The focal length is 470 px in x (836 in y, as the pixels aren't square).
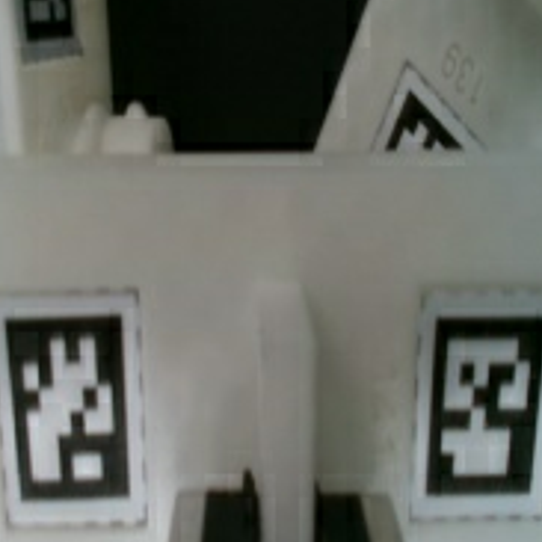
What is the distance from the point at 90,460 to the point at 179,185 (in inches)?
1.19

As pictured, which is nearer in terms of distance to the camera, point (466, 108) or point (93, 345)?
point (93, 345)

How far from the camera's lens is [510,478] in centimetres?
8.0

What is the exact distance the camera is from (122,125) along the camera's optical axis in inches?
4.30

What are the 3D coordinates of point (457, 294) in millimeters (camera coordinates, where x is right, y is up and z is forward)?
(30, -2, 76)

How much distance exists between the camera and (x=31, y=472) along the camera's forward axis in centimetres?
7.6

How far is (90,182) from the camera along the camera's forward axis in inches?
2.80

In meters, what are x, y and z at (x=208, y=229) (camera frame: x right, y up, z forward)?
(-0.010, 0.004, 0.073)

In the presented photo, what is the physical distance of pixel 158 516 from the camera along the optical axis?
0.078m

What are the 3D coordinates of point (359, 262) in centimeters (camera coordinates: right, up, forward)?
(1.4, 0.1, 7.4)

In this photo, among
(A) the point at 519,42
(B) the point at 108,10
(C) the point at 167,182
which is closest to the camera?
(C) the point at 167,182

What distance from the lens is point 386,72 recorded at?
12.1 centimetres

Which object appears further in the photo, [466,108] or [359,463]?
[466,108]

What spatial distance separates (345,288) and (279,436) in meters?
0.018

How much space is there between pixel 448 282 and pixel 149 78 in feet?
0.322

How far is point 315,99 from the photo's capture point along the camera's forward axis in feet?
0.447

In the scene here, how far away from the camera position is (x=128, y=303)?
7.4cm

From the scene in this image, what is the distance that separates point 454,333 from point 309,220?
26mm

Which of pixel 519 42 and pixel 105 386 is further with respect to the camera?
pixel 519 42

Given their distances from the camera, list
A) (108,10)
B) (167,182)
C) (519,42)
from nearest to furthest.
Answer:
(167,182), (519,42), (108,10)

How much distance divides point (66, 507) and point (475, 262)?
7.0cm

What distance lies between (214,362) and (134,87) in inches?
3.30

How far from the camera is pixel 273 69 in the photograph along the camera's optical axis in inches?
5.36
